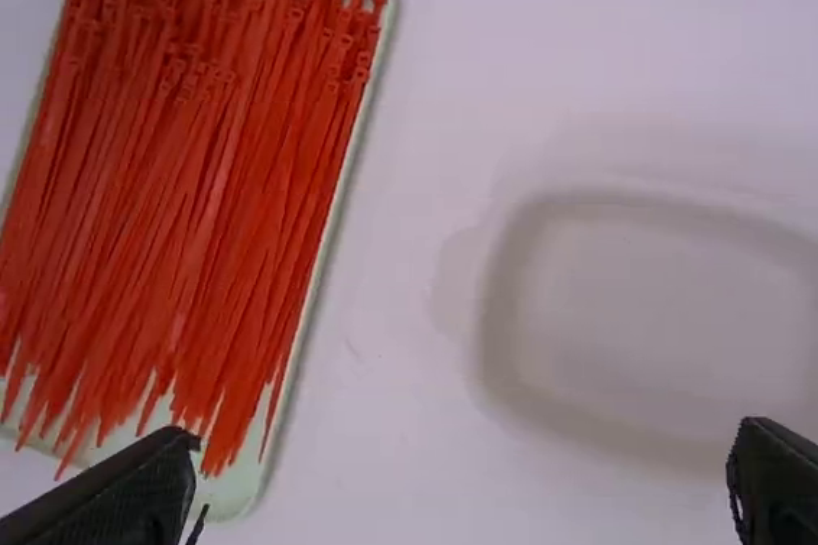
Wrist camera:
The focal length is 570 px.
From the wrist camera, does the dish @ (669,318) show up left or right of the gripper?
right
So how far away from us is the dish @ (669,318) in this picture? Measure in centimeters. A rough figure will do. Just the number.
32
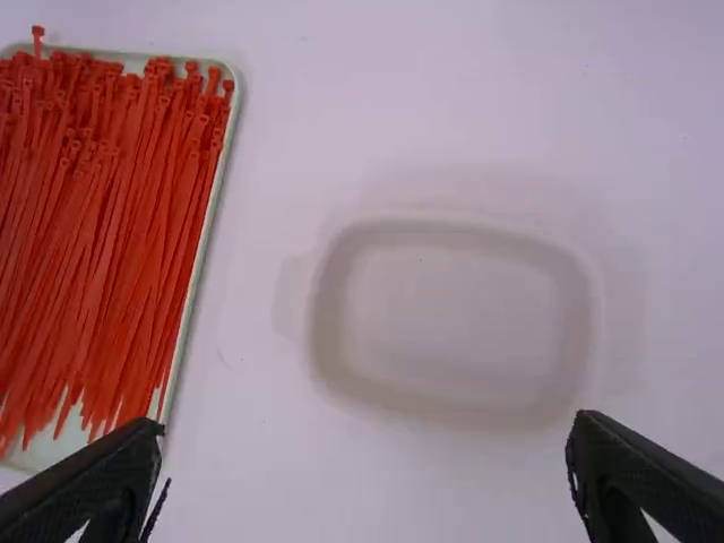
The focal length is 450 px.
From the wrist camera, does the pale rectangular tray @ (34,453) show up left or right of the gripper?
left
So how far away from us is the pale rectangular tray @ (34,453) in this picture? Measure in centimeters. A rough figure will do. Just the number.
38
